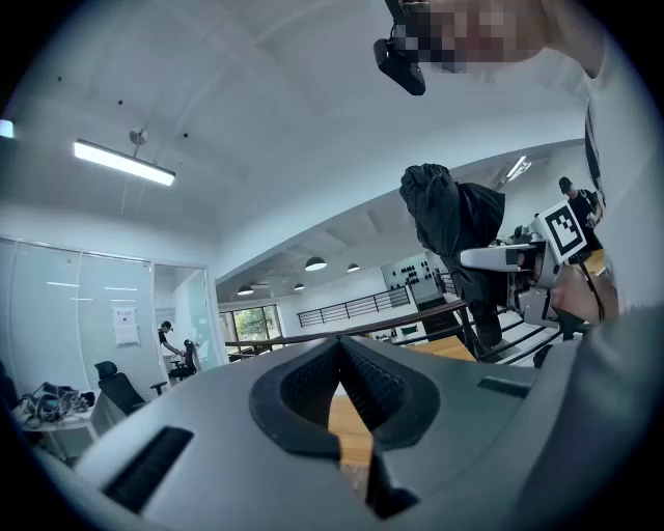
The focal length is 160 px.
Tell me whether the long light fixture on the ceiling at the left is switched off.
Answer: No, it's lit
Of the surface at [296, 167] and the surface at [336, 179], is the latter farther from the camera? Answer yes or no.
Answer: no
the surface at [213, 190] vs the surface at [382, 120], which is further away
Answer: the surface at [213, 190]
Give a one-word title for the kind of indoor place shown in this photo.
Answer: Workspace
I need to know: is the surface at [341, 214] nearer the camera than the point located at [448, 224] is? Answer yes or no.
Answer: no
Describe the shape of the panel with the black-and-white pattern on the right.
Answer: Flat and square
